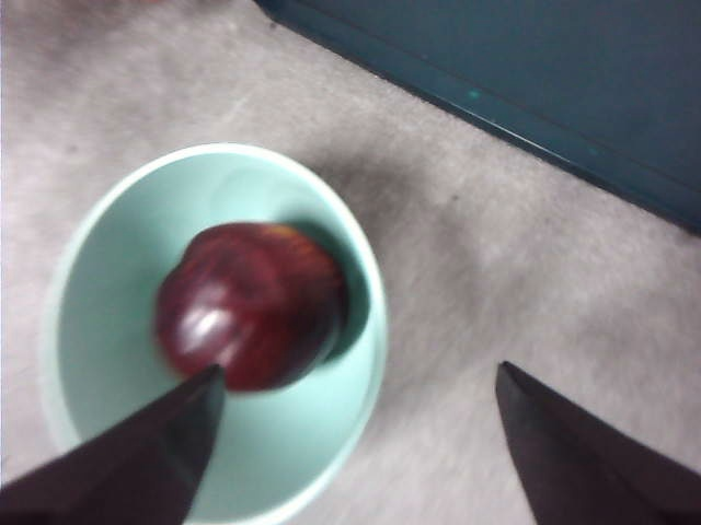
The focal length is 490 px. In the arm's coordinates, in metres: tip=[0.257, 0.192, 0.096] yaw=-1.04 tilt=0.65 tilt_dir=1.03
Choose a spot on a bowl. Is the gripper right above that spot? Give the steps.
Bowl: pixel (99, 327)
Spot straight below the gripper: (422, 372)
Offset right in the picture ≈ -0.116 m
Offset up in the picture ≈ 0.016 m
Picture right, in the arm's axes = (cos(yaw), sin(yaw)) = (cos(-1.04), sin(-1.04)) = (0.506, -0.862)
Picture up, in the arm's axes = (-sin(yaw), cos(yaw)) = (0.862, 0.506)
Move = offset right × picture right + offset up × picture up = -0.116 × (0.506, -0.862) + 0.016 × (0.862, 0.506) = (-0.045, 0.108) m
Target = tip + move = (0.257, 0.192) + (-0.045, 0.108) = (0.212, 0.300) m
Length of the move = √((-0.045)² + 0.108²) = 0.117 m
Lined up (within 0.02 m)? 0.117 ≥ 0.02, so no
